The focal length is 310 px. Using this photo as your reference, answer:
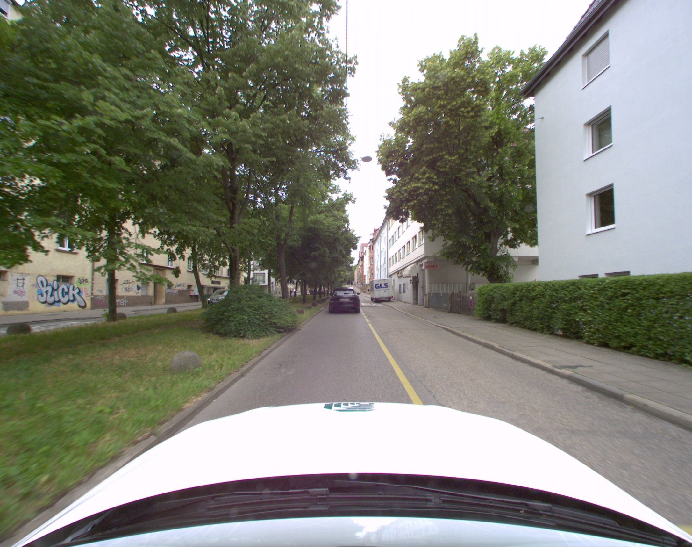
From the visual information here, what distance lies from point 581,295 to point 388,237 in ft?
129

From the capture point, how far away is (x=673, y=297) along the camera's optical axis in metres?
5.93

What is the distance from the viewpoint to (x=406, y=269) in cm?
2977

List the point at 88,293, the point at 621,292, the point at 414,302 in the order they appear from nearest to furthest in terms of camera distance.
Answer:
the point at 621,292 < the point at 88,293 < the point at 414,302

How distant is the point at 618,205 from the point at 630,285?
5.54 metres

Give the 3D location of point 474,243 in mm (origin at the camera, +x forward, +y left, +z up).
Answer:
(17967, -7444, 1705)

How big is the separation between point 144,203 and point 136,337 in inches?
129

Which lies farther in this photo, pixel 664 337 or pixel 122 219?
pixel 122 219

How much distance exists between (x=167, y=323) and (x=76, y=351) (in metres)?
5.30

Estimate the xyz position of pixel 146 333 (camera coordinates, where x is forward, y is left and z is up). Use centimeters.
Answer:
(824, 536, -160)

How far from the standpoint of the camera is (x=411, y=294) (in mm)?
30631

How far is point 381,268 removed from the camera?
60.9m

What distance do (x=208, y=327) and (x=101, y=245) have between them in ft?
13.5

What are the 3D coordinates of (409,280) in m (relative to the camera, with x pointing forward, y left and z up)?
(31.89, -6.57, -0.75)

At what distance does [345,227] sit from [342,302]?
499 inches

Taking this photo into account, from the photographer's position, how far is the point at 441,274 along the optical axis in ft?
90.5

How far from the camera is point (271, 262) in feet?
84.3

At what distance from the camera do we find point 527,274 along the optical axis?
2750 cm

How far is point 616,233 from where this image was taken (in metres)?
10.8

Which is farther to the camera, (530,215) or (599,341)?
(530,215)

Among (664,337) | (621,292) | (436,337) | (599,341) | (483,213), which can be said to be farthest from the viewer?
(483,213)

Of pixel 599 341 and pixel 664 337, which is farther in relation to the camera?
pixel 599 341

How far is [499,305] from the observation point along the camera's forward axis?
507 inches
